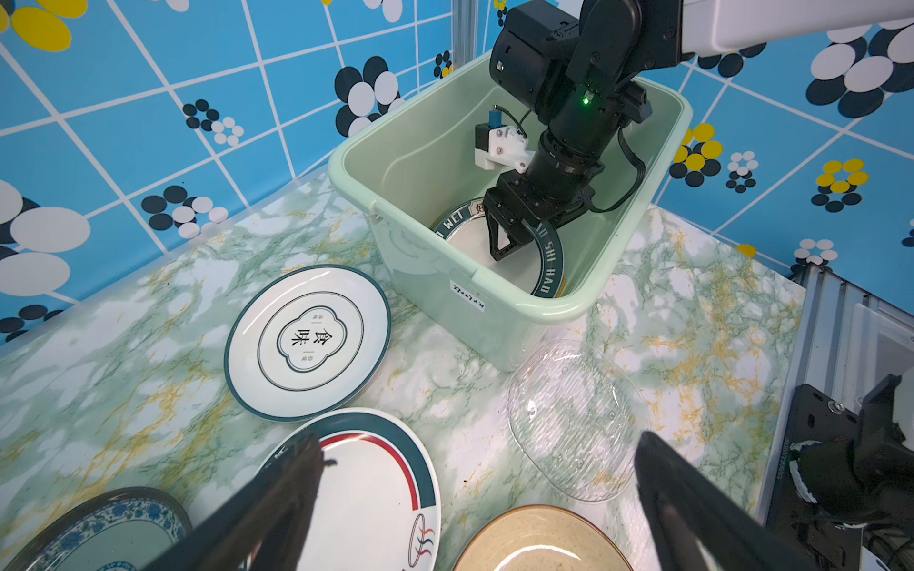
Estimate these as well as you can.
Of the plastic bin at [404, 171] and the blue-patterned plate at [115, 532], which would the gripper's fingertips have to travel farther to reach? The blue-patterned plate
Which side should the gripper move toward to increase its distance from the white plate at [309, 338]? Right
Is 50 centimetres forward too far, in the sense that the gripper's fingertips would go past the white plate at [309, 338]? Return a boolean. True
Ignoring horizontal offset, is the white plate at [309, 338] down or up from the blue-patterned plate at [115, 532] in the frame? Up
